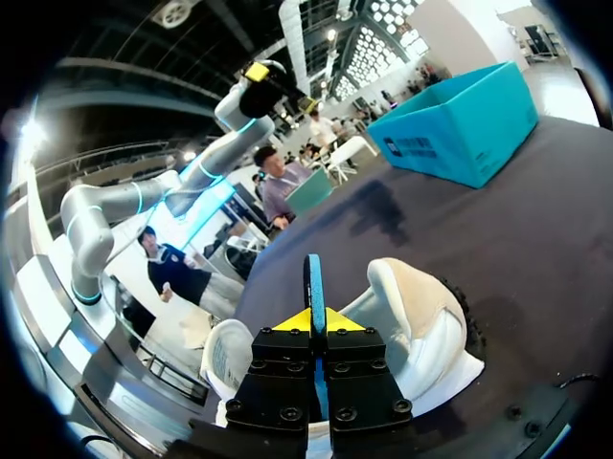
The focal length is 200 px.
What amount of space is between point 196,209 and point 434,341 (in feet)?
7.93

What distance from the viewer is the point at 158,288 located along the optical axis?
4.529 feet

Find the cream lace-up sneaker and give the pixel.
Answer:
(421, 306)

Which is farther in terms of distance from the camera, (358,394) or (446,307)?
(446,307)

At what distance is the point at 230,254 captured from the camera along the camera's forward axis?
3299 millimetres

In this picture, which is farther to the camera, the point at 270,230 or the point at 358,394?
the point at 270,230

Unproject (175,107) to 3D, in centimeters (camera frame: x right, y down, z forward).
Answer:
(-393.4, -348.7, 360.0)

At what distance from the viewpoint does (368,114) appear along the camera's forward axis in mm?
6186

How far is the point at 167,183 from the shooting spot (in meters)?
0.54

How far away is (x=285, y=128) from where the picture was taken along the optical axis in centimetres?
643.4

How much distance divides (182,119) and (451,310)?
6899 mm

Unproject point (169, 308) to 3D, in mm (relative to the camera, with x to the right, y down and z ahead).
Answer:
(-1993, 968, 1985)

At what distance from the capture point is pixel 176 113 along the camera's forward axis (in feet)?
12.60

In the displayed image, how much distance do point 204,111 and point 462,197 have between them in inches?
273.71

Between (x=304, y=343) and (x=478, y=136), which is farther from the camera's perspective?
(x=478, y=136)

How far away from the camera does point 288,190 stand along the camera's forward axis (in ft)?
5.29

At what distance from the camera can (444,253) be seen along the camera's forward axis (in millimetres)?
211

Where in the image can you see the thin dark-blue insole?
[313, 277]

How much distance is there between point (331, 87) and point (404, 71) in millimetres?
2841
